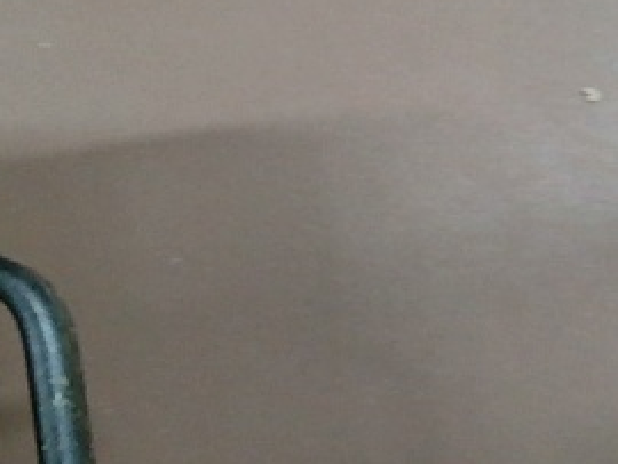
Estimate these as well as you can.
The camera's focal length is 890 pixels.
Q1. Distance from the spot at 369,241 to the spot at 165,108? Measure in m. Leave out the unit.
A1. 0.084

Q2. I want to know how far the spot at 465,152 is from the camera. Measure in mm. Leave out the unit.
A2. 309

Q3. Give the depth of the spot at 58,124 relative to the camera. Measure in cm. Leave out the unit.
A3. 31.3

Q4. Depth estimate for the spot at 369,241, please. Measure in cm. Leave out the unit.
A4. 30.5

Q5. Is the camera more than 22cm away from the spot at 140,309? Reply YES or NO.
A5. YES

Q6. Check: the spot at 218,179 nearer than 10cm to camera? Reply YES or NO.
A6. NO

